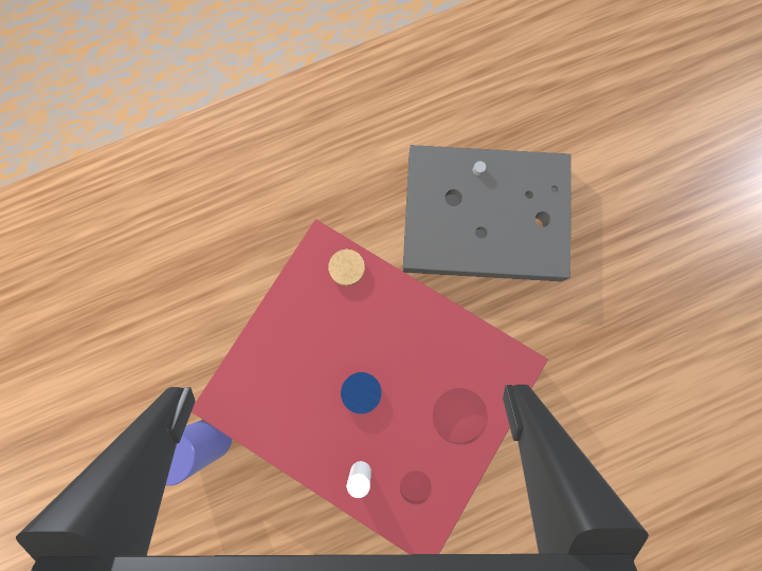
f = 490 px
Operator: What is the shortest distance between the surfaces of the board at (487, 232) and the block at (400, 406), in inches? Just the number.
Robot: 0.2
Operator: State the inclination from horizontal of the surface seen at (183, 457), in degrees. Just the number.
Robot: 0
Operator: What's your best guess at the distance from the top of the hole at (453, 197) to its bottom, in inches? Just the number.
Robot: 0.5
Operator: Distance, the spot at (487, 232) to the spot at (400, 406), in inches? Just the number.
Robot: 5.9
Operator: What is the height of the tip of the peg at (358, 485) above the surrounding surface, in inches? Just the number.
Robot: 1.5
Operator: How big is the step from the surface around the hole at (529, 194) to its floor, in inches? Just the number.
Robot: 0.4
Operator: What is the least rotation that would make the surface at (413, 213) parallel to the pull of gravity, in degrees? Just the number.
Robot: 89
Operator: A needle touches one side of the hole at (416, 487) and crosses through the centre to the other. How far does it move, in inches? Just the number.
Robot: 0.9
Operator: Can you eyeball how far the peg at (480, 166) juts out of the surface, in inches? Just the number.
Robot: 0.3
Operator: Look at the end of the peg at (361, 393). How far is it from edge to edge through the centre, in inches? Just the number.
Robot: 1.1
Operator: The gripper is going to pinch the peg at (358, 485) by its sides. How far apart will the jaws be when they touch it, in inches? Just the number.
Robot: 0.6
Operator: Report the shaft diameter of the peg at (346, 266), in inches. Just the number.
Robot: 1.1
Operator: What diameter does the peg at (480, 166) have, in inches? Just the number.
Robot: 0.4
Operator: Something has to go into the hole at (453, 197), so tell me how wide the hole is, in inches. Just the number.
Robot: 0.5
